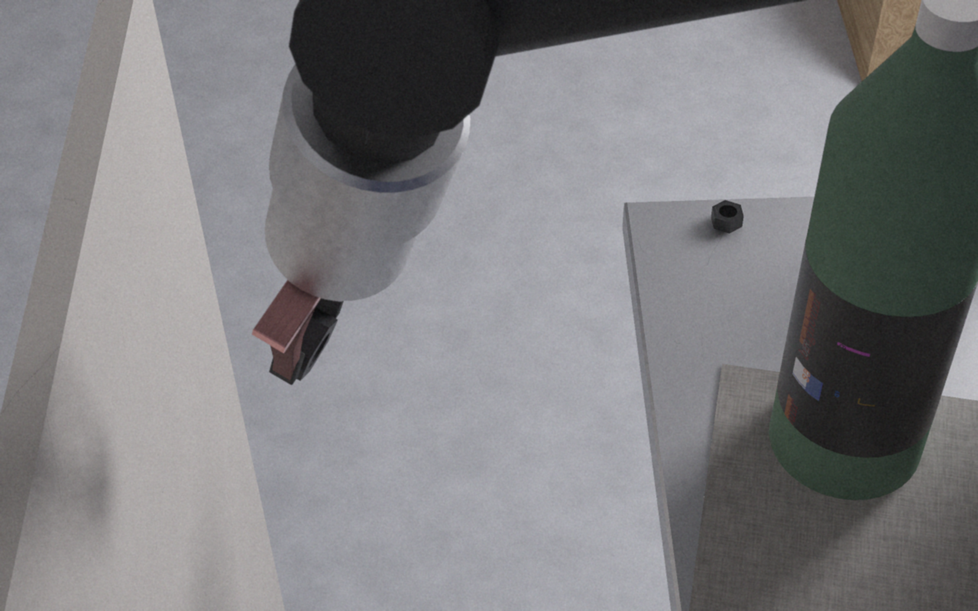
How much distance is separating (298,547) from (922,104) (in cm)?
136.5

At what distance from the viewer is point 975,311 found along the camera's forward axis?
95.8 centimetres

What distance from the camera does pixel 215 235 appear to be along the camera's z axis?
7.503 feet

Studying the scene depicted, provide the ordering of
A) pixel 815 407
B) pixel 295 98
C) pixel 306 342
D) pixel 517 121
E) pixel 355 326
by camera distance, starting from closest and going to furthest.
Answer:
pixel 295 98, pixel 306 342, pixel 815 407, pixel 355 326, pixel 517 121

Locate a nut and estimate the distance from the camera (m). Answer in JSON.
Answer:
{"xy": [727, 211], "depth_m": 1.016}

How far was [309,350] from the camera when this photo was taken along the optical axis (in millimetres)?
752

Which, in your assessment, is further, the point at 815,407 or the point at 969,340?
the point at 969,340

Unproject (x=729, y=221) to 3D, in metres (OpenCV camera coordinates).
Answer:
(0.158, -0.056, 1.001)

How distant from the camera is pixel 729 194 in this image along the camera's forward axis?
2.331m

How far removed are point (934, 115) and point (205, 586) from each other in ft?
1.920

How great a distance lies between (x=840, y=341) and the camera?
774mm

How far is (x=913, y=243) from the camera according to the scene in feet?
2.326

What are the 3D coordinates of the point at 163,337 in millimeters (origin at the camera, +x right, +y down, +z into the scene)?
(-194, 19, 909)

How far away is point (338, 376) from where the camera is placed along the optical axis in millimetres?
2097

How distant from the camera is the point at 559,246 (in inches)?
89.01

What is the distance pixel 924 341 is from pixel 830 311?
0.160 feet

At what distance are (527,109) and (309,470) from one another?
77.8 cm

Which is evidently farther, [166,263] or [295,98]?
[166,263]
